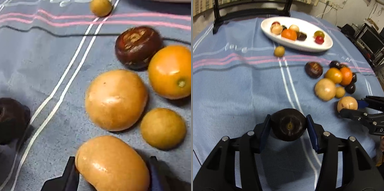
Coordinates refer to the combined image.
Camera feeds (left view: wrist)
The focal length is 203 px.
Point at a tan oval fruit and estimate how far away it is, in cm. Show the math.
Location: (113, 172)
Endpoints: (93, 188), (136, 151)
Size in pixels = sqrt((136 - 93)^2 + (188 - 151)^2) = 57 px
Real size ≈ 2.9 cm
Distance from the camera = focal length * real size / size in pixels = 203 * 2.9 / 57 = 10.3 cm
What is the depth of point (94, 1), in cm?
21.1
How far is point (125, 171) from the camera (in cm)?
9.6
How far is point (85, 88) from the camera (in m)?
0.182
